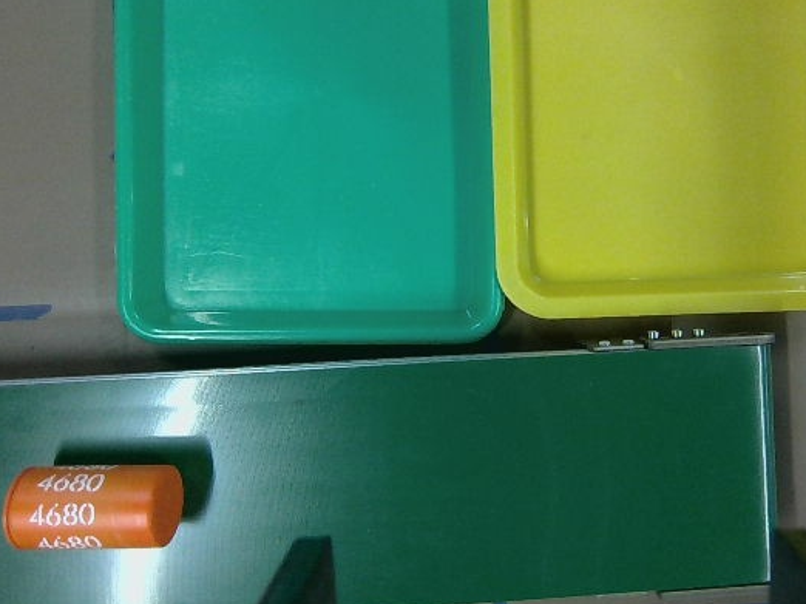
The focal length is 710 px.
Using the camera on the wrist, should the hand be nudged up or down to point right at the yellow tray near <687, 65>? Answer: Up.
how far to strafe and how far to raise or lower to aim at the green tray near <303, 101> Answer: Left 14.4 cm, up 15.7 cm.
From the camera, how far is the green tray near <303, 101>? Answer: About 49.1 cm.
How much left-right adjustment before the fingers are lined up with the yellow tray near <687, 65>? Answer: Right 12.4 cm.
Please estimate how far the yellow tray near <687, 65> lies ahead of the gripper tips along its pointing axis. Answer: About 36.2 cm.
How far is the cylinder beyond where the jaws currently end, along the gripper axis? Answer: About 23.4 cm.
Does the cylinder appear on the right-hand side relative to the gripper? Answer yes or no. Answer: No.
